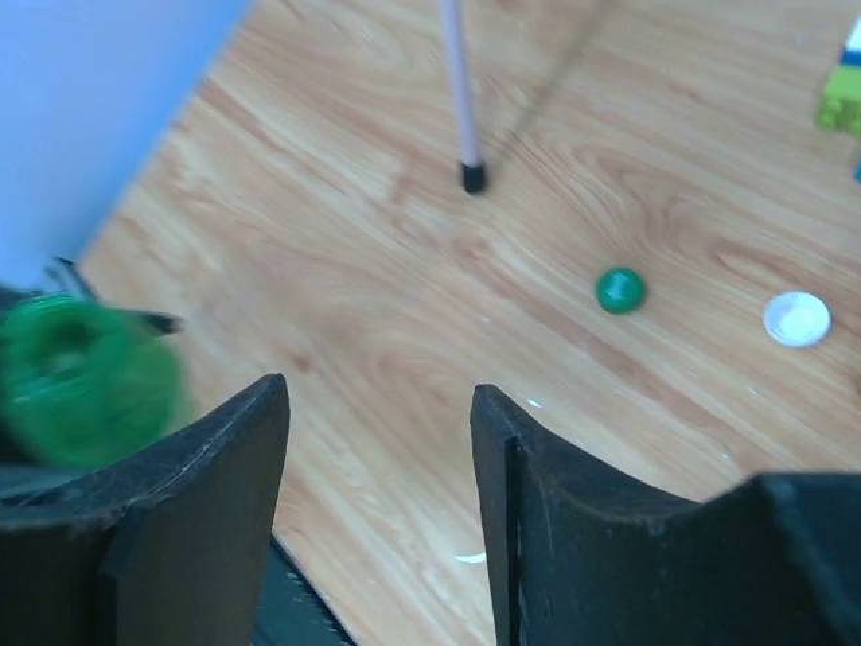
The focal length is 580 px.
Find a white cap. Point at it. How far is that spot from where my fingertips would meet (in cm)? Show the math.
Where the fingertips would meet: pixel (377, 389), depth ≈ 14.9 cm
White cap: pixel (797, 315), depth ≈ 32.3 cm
Ahead = object depth - fingertip depth = 32.3 - 14.9 = 17.4 cm
Right of the fingertips ≈ 23.0 cm
Down from the fingertips ≈ -2.0 cm
Total distance = √(ahead² + right² + down²) = √(17.4² + 23.0² + (-2.0)²) = 28.9 cm
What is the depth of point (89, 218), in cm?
67.6
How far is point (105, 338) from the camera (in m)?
0.182
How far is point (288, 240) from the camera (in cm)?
52.7
